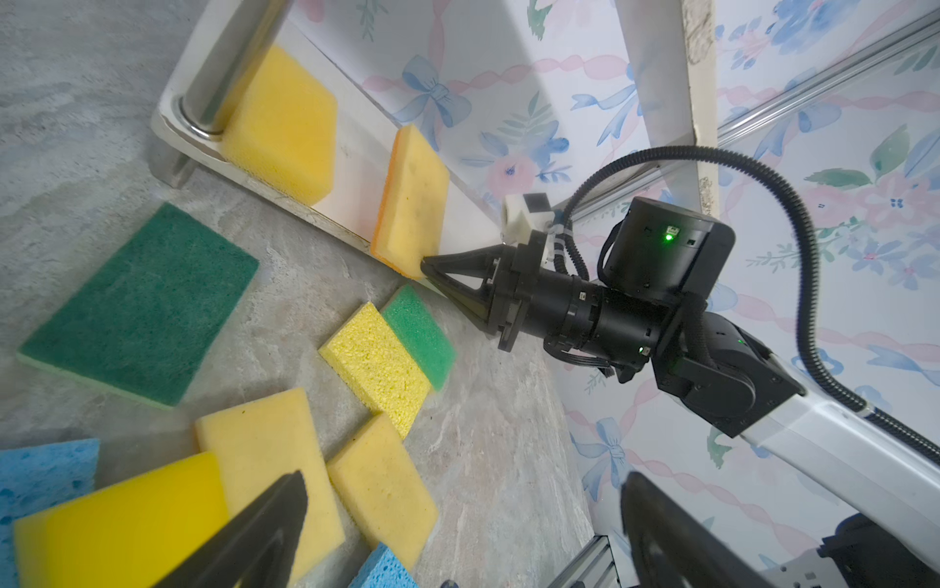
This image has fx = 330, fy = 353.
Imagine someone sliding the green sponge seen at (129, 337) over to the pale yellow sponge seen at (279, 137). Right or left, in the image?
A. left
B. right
B
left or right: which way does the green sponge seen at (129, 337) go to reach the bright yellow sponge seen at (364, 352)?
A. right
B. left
A
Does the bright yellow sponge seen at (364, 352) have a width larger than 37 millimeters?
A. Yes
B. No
A
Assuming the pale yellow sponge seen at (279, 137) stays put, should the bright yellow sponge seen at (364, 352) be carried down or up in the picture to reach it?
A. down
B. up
B
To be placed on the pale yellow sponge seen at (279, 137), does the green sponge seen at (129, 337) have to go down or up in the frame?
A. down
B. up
B
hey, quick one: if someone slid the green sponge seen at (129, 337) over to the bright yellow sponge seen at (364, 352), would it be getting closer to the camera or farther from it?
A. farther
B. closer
A
